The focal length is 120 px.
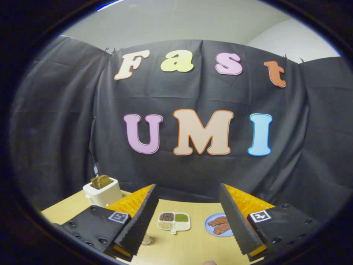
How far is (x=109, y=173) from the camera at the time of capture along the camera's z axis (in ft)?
3.133

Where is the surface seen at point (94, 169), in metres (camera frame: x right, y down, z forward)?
(-0.831, 0.409, 0.987)

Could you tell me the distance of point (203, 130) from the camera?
698 millimetres

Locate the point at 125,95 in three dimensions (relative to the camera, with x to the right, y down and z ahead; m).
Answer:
(-0.397, -0.331, 0.857)

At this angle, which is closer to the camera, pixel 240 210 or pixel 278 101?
pixel 240 210

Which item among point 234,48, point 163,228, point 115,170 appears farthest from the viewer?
point 115,170

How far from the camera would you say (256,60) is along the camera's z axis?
1.919 ft

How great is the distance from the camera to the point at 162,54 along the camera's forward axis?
2.523 feet

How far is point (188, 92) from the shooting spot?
72.2 cm

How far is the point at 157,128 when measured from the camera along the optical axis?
78.9 centimetres

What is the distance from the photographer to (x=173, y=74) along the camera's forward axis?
745 millimetres

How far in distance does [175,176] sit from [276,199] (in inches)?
30.17

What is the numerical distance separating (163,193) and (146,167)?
25.2 centimetres

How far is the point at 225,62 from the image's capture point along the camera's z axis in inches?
25.89

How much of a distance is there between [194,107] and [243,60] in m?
0.531

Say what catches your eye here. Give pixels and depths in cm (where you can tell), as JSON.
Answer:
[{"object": "blue plate", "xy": [210, 229], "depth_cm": 35.0}, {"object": "wooden table", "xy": [189, 249]}, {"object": "white toaster", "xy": [102, 192], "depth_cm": 45.5}]

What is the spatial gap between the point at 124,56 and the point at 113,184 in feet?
3.868

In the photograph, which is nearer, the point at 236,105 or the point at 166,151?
the point at 236,105
